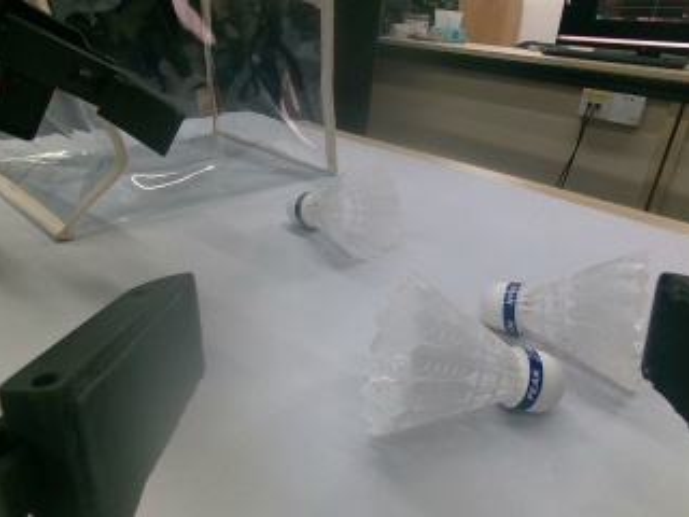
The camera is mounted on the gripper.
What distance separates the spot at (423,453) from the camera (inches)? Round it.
7
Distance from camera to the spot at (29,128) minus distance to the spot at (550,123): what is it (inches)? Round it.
-44
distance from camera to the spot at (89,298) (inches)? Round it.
10
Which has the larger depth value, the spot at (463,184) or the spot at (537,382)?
spot at (463,184)
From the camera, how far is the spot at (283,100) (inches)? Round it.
18
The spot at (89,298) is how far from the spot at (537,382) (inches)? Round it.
9
